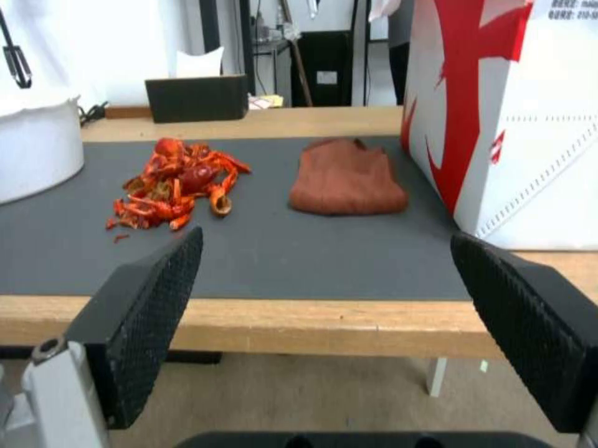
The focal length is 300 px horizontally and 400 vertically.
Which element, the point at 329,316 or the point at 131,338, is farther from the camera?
the point at 329,316

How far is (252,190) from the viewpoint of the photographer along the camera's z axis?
0.492 metres

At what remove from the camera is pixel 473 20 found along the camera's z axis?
31.9cm

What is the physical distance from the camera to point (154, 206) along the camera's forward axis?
0.399 metres

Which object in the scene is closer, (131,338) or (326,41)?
(131,338)

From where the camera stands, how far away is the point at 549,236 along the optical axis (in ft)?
1.154

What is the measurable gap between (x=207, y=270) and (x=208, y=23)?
2.809 ft

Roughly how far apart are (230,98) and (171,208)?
50.5 centimetres

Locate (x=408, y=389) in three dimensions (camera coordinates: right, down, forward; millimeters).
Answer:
(406, 457, 1128)

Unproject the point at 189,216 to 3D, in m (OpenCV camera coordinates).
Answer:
(-0.149, -0.010, 0.412)

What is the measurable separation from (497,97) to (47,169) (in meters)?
0.643

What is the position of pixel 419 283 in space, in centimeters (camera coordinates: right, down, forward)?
(12.5, 4.5, 31.7)

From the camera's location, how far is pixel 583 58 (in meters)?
0.282

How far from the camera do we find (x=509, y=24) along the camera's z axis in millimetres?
272

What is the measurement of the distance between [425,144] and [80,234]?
0.486 meters

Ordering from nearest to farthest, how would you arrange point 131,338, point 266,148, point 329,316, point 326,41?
point 131,338 < point 329,316 < point 266,148 < point 326,41

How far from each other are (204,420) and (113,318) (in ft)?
3.886

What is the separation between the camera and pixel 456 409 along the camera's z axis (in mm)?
1059

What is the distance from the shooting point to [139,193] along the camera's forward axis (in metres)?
0.450

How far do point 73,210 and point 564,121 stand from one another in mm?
624

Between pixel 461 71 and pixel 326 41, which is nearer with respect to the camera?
pixel 461 71

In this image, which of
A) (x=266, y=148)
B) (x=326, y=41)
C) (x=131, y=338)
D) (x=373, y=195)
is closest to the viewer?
(x=131, y=338)

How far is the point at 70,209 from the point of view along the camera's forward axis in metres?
0.450
